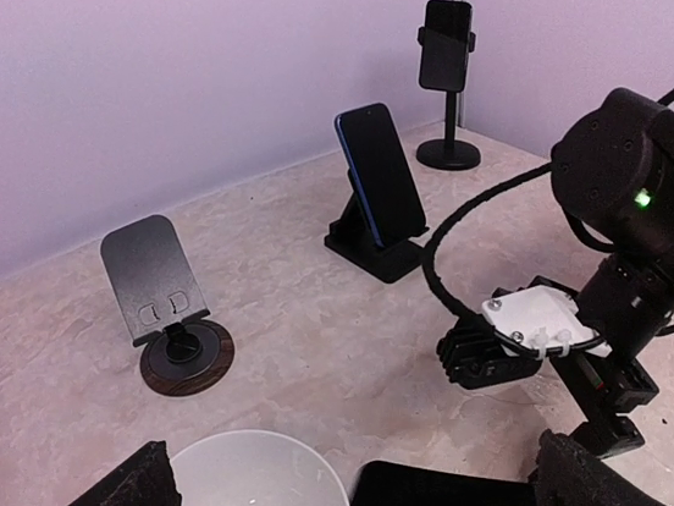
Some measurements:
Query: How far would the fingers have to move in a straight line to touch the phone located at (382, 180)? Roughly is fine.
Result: 0.37 meters
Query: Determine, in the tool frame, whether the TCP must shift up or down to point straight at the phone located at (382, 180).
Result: Down
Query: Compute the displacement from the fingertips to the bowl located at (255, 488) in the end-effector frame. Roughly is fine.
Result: Left by 0.06 meters / down by 0.14 meters / forward by 0.08 meters
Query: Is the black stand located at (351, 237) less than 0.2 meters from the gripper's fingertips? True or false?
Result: False
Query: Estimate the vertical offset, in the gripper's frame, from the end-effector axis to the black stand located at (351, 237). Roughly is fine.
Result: Down by 0.12 meters
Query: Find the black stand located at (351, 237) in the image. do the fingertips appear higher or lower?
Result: Lower
